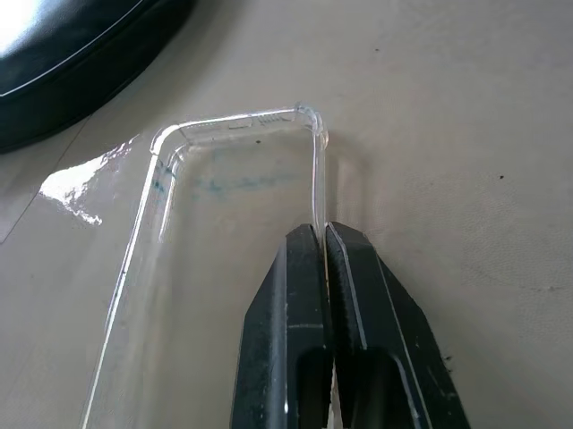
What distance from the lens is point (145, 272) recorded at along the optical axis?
120mm

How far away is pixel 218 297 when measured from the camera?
0.10 m

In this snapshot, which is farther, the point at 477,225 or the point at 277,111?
the point at 277,111

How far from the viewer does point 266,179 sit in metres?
0.12

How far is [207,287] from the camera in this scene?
0.10 m

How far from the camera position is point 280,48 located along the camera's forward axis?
0.14 m

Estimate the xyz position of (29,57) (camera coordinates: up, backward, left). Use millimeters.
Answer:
(63, -138, 101)

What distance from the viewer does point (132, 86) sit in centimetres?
14.7

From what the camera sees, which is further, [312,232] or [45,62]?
[45,62]

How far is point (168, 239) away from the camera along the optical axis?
12.5 centimetres

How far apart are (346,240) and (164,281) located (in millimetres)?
66

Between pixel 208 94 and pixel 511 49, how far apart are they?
0.335ft

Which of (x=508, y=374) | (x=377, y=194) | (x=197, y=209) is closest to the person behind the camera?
(x=508, y=374)

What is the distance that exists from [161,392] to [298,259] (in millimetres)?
55

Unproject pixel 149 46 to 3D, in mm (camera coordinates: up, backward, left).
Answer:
(72, -149, 58)

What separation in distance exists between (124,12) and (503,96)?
0.14m

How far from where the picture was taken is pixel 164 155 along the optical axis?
139mm
